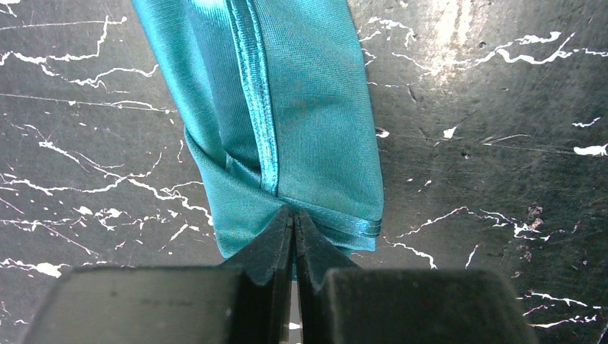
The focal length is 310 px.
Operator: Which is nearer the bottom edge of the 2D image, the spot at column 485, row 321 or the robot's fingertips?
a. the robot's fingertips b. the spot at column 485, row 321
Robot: b
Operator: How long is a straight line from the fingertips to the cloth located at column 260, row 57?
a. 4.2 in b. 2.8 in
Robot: b
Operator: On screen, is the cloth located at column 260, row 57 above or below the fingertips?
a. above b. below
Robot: a
